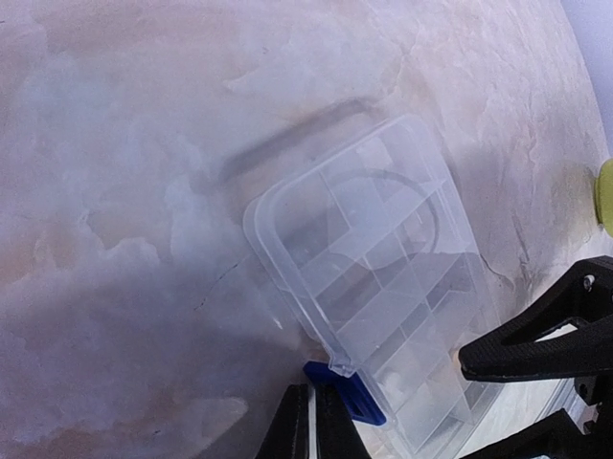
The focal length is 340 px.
- Tell me the distance between the camera and the spot at pixel <305, 146>. Give it in metres.
- From the lens, the spot at pixel <305, 146> is about 0.103 metres away.
- Now find how far the spot at pixel <124, 434> is from the spot at pixel <286, 249>. Give it in metres.
- Measured point to point, the spot at pixel <286, 249> and the spot at pixel <124, 434> are 0.072 metres apart.
- How far from the camera would you say the spot at pixel <286, 249> is (metres)?
- The spot at pixel <286, 249> lies at roughly 0.098 metres from the camera.
- please estimate depth for the spot at pixel <124, 434>
Give it in metres.
- The spot at pixel <124, 434> sits 0.072 metres from the camera.
